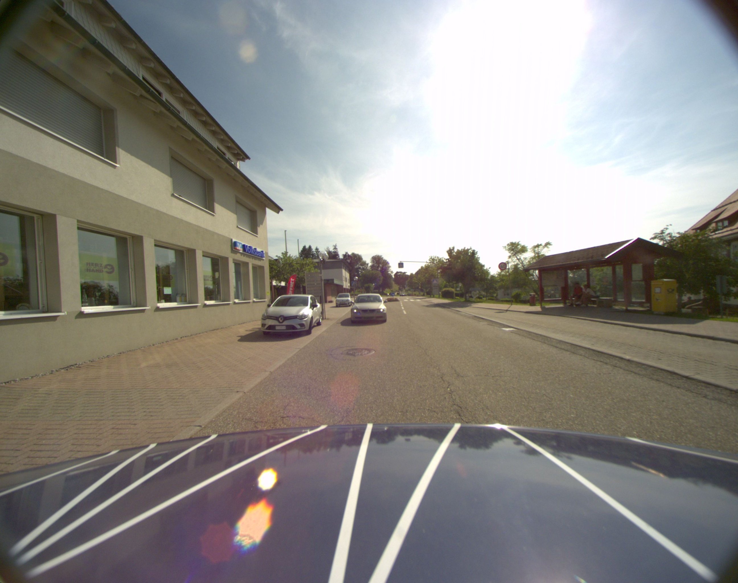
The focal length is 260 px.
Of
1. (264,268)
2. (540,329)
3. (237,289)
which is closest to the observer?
(540,329)

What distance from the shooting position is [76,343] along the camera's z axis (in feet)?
17.7

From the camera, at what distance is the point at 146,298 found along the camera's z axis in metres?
7.12

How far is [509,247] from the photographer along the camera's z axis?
2650 inches

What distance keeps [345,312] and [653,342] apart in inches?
654

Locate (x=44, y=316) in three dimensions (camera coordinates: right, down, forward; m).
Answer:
(-6.41, 0.43, 5.09)

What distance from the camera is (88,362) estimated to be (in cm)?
559

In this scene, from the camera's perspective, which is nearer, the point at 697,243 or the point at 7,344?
the point at 7,344

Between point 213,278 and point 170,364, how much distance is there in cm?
606

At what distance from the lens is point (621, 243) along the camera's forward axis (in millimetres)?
11885

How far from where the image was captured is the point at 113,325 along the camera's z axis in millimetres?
6174

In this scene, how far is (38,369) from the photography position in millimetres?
4762

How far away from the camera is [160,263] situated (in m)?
8.95

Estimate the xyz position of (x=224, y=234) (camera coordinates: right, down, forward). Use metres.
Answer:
(-6.07, -2.50, 10.78)

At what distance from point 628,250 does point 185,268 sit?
1769 cm

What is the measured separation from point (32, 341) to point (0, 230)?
391 centimetres

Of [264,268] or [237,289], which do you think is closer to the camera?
[237,289]

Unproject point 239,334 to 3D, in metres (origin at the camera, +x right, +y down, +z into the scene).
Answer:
(-5.00, 1.55, 9.92)

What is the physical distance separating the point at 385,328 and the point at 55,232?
9.36 m

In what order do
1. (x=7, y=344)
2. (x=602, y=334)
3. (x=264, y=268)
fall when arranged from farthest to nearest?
(x=264, y=268) → (x=602, y=334) → (x=7, y=344)

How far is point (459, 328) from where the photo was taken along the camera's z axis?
34.1ft

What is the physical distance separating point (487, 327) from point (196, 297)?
11.0 metres

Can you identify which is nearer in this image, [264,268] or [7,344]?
[7,344]
